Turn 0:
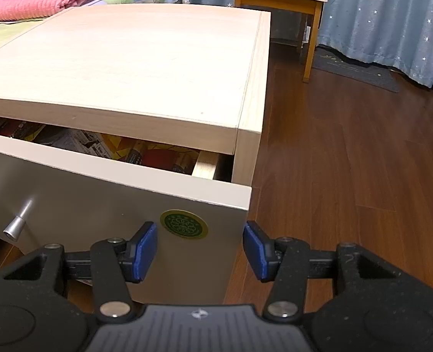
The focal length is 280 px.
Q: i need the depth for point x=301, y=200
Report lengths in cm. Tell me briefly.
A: Roughly 76.5 centimeters from the viewpoint.
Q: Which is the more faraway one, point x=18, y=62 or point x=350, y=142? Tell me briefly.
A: Point x=350, y=142, I'd say.
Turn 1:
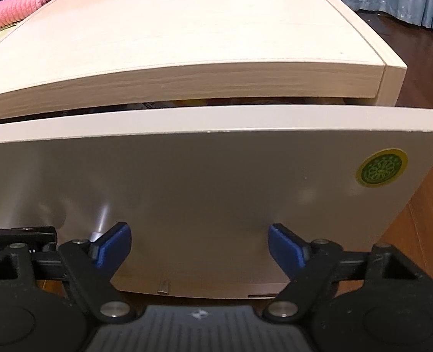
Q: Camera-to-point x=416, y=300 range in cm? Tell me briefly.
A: 5.3 centimeters or so.
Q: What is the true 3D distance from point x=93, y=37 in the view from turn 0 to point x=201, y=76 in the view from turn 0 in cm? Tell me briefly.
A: roughly 17.7 centimeters
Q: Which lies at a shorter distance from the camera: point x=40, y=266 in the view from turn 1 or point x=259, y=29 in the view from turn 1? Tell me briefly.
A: The nearer one is point x=40, y=266 in the view from turn 1.
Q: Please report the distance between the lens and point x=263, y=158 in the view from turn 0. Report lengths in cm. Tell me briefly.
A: That's 87.6 centimeters.
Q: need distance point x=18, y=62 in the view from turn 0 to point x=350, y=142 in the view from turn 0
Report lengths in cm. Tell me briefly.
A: approx 99.7 centimeters
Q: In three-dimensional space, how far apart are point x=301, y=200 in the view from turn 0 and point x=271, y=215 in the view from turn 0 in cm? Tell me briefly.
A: About 10.6 centimeters apart.
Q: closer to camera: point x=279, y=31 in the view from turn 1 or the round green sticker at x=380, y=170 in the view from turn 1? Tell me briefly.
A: The round green sticker at x=380, y=170 in the view from turn 1 is closest.
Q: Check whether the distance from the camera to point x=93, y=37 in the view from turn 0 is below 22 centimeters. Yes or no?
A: no
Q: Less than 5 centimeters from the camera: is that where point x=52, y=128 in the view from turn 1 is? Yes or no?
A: no
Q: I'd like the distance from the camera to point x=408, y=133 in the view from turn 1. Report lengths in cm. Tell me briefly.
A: The camera is 9.5 centimeters from point x=408, y=133 in the view from turn 1.
